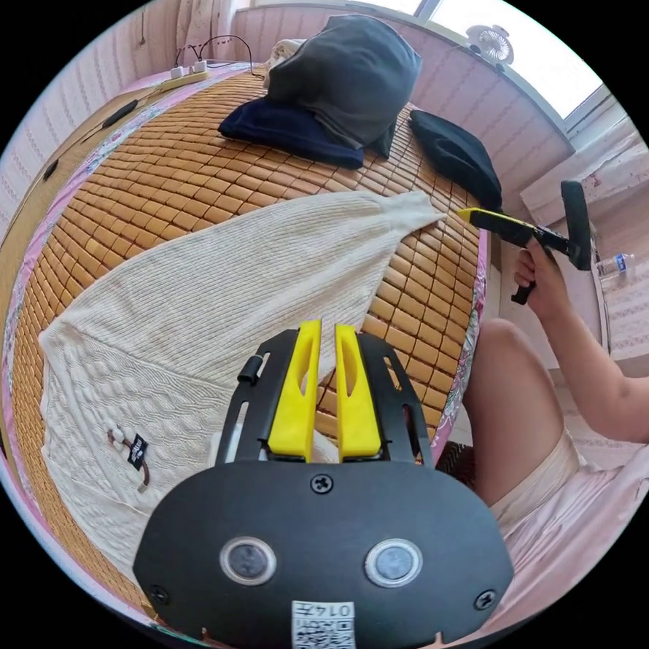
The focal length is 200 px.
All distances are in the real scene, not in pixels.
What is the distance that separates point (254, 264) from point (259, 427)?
183 mm

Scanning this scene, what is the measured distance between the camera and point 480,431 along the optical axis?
0.250m

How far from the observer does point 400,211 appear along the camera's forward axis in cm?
25.4

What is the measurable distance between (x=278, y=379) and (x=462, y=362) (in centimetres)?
24.9

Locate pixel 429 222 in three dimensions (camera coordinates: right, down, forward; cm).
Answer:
(15.5, -15.3, 25.9)

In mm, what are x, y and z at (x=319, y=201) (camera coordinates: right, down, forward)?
(-7, -155, 233)

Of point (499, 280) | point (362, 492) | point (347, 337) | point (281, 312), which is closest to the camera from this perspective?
point (362, 492)

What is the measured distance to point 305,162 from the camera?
0.820ft

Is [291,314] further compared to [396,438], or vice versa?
[291,314]

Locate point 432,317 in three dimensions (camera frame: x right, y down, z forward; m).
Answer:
(0.135, -0.008, 0.234)

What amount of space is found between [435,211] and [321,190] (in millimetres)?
183

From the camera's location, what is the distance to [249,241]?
0.213m

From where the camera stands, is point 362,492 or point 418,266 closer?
point 362,492

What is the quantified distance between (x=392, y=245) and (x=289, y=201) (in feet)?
0.460

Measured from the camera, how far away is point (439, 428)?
0.681ft

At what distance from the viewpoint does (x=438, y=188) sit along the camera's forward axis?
287 mm

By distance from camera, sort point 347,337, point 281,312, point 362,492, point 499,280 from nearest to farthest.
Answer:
point 362,492 < point 347,337 < point 281,312 < point 499,280

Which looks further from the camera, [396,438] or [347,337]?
[347,337]

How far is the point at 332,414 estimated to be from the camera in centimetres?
19.6

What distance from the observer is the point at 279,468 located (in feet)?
0.162

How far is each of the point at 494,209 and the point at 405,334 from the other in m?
0.390

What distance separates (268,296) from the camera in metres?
0.204

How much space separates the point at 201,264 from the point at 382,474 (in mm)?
242
